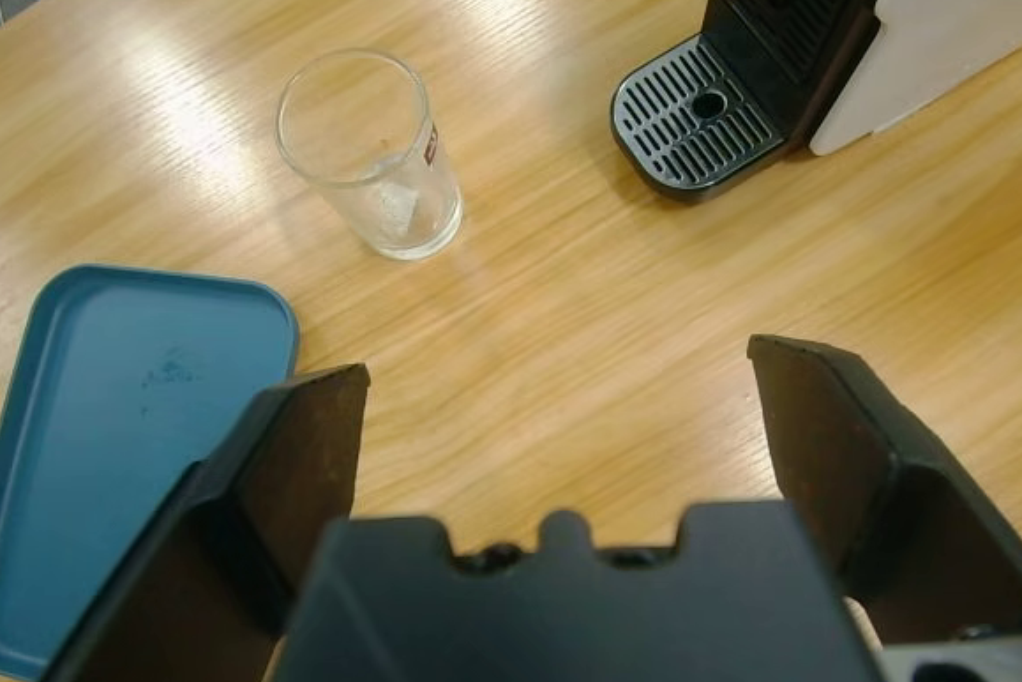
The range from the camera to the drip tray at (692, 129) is 29.2 centimetres.
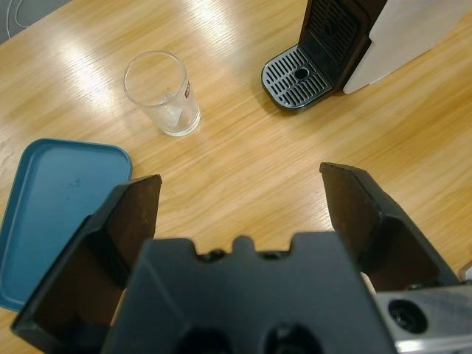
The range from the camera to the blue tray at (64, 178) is 31.4 centimetres.
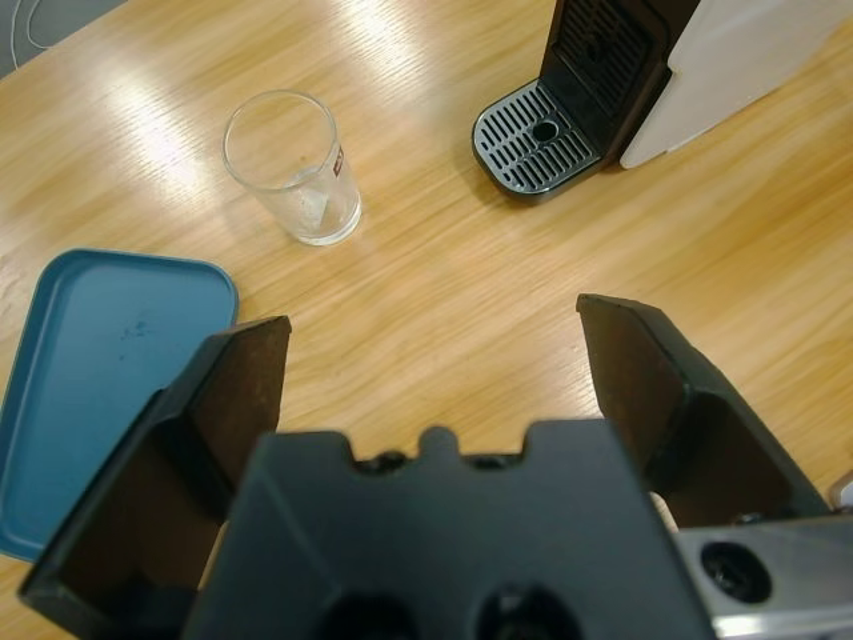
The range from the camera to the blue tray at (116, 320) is 31.4 centimetres.
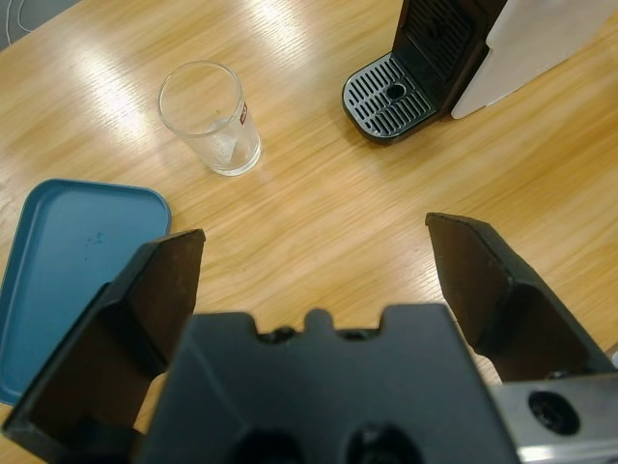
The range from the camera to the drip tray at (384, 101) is 29.4 centimetres.
